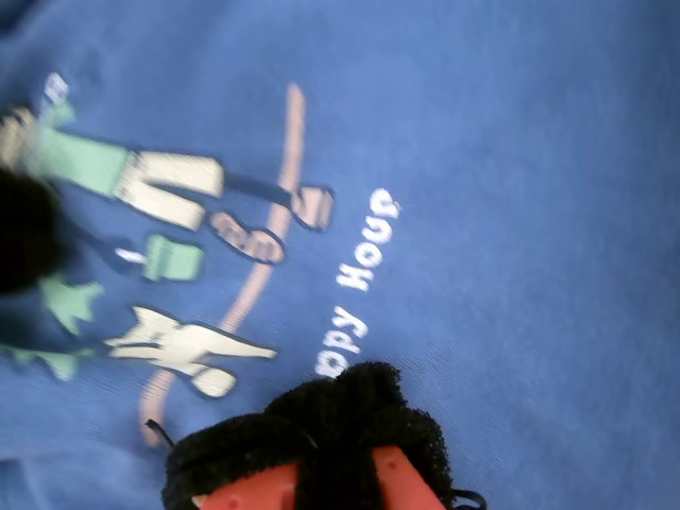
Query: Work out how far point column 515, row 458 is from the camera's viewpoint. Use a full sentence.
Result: The range from the camera to point column 515, row 458 is 11.2 cm.
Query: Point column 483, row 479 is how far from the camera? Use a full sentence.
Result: The distance from the camera to point column 483, row 479 is 11.4 cm.
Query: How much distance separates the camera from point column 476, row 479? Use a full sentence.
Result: Point column 476, row 479 appears at a camera distance of 11.4 cm.
